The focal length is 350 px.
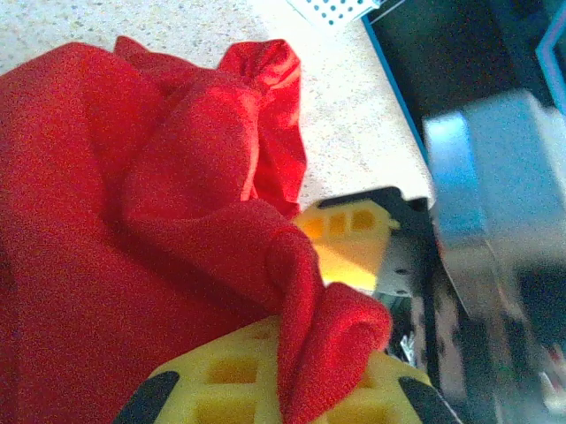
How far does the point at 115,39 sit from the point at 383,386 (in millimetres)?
296

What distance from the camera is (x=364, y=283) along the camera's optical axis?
18.3 centimetres

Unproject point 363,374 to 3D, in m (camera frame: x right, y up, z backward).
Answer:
(0.015, -0.031, -0.064)

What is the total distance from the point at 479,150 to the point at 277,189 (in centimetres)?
23.3

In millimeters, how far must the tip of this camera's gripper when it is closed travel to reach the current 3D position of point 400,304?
382

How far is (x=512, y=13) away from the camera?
515 mm

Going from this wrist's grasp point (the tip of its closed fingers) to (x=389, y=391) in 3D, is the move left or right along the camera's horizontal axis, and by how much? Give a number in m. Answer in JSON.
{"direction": "right", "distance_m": 0.017}

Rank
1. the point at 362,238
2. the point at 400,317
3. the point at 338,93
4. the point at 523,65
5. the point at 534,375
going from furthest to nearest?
the point at 523,65 > the point at 338,93 > the point at 400,317 > the point at 362,238 > the point at 534,375

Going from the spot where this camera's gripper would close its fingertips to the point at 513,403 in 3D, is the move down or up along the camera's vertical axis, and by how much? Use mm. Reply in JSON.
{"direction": "down", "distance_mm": 23}

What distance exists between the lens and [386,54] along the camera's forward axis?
64.4 centimetres

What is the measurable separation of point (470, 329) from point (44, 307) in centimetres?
14.1

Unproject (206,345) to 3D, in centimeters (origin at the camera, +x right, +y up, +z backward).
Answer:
(-1.6, -2.9, -7.4)

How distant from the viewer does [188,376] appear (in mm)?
63

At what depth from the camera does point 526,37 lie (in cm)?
51.6

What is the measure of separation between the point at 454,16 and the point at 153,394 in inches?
26.87

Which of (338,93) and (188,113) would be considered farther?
(338,93)

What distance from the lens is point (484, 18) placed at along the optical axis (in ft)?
1.761

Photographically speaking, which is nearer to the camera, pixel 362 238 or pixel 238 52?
pixel 362 238

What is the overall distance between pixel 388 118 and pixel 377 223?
46.4 cm

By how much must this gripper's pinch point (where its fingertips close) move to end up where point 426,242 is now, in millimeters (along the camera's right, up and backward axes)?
(57, 22, -47)

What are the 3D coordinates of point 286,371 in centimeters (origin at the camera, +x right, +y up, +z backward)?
(0.1, -2.9, -6.2)

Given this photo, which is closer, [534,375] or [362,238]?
[534,375]

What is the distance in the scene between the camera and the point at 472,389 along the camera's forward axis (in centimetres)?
10.3

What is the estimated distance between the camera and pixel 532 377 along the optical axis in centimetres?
10.2

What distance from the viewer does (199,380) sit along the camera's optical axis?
62 millimetres

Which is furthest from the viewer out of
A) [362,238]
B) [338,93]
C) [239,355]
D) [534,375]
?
[338,93]
